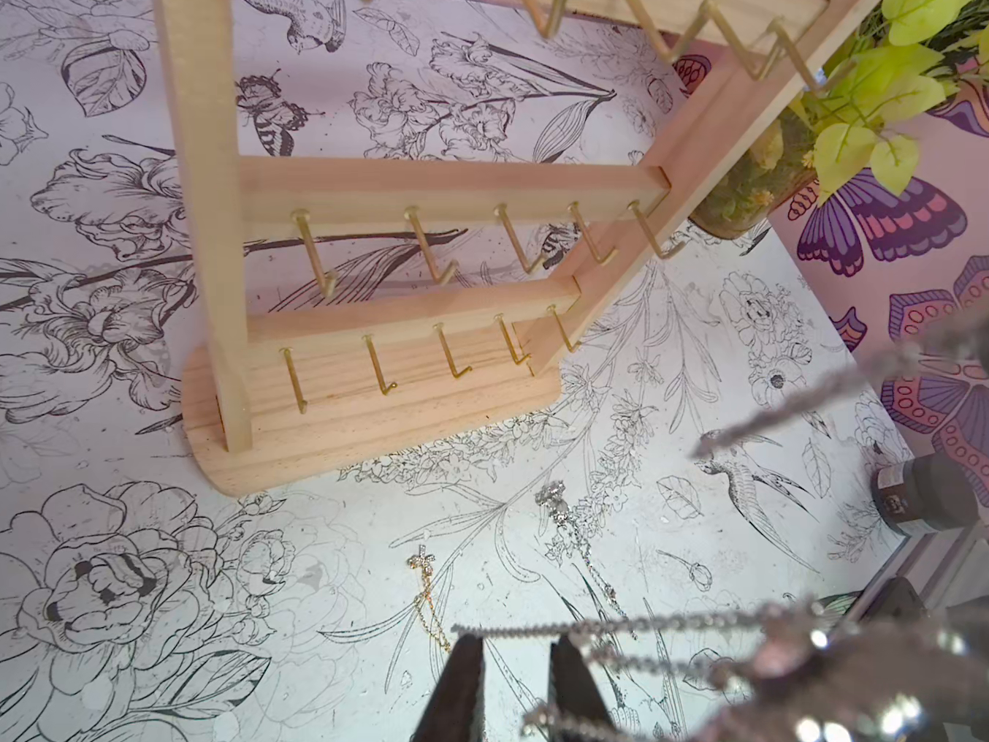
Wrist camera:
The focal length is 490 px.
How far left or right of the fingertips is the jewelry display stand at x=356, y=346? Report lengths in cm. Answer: 8.4 cm to the left
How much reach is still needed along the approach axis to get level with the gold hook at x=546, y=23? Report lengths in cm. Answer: 6.7 cm
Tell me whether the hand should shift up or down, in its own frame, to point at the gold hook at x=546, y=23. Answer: up
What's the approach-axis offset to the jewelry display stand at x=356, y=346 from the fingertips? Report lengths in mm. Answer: 171 mm
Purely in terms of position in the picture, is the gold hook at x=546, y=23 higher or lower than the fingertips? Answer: higher
